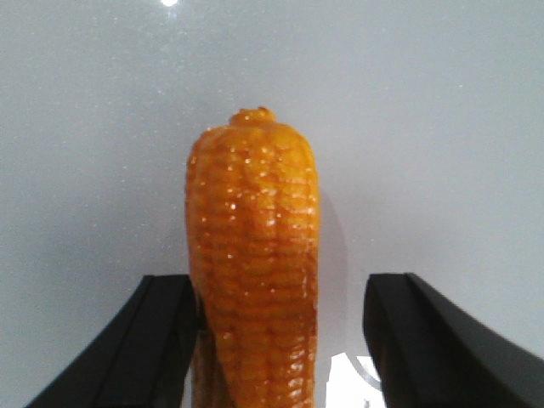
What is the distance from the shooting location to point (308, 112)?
0.165 metres

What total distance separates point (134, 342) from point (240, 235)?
36 millimetres

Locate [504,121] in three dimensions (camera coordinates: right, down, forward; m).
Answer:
(0.091, -0.028, 0.163)

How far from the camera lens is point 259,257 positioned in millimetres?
108

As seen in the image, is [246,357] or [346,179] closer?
[246,357]

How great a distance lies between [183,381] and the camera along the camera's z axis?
97 mm

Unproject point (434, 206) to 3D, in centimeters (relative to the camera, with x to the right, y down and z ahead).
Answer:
(6.4, 0.5, 16.2)

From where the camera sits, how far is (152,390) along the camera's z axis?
0.073 metres

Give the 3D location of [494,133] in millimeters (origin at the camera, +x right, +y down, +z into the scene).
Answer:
(87, -23, 163)

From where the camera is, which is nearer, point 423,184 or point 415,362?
point 415,362

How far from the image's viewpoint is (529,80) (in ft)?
0.539

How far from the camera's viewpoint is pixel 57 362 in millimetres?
161

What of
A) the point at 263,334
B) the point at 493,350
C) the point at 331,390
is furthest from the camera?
the point at 331,390

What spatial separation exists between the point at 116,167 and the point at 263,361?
9.8 cm

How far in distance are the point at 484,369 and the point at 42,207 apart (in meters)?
0.158

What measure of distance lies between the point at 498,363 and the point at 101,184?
5.69 inches

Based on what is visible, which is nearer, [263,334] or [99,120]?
[263,334]

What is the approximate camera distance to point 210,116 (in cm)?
16.6

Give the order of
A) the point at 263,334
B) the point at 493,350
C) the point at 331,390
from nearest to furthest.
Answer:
the point at 493,350 < the point at 263,334 < the point at 331,390

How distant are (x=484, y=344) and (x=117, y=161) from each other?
0.139m

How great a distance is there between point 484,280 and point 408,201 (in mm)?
41

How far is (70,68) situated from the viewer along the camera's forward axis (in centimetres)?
16.9

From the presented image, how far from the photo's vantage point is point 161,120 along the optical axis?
0.546 feet
